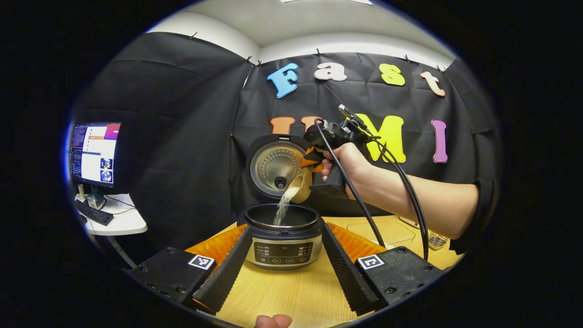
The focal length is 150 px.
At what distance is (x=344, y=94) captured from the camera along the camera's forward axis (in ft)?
2.375

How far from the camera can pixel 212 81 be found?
72.6 cm

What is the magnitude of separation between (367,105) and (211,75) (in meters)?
1.045

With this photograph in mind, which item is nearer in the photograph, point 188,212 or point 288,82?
point 188,212

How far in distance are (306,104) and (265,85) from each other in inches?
16.60

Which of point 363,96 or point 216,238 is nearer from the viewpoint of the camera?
point 216,238

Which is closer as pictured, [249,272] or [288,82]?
[249,272]

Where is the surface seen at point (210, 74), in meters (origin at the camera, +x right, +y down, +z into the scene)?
(-0.559, -0.723, 0.692)

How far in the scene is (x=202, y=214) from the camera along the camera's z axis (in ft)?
2.343

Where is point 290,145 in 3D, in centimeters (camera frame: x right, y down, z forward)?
(-0.1, -6.4, 40.0)

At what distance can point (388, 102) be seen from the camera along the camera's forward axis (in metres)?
0.611

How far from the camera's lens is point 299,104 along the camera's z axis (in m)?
0.832

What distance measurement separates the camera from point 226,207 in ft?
2.740

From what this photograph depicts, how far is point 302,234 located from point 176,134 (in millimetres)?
844

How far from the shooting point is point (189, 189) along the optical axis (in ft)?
2.214

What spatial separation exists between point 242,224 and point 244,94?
3.457ft

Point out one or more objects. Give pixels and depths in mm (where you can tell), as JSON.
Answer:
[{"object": "small wire rack", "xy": [437, 239]}, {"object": "rice cooker", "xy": [283, 237], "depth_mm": 230}, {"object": "monitor", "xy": [93, 153]}, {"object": "white side table", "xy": [120, 220]}, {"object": "wooden spoon", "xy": [298, 188]}, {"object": "pale mat", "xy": [387, 230], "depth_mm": 461}]

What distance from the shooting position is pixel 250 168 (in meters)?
0.406
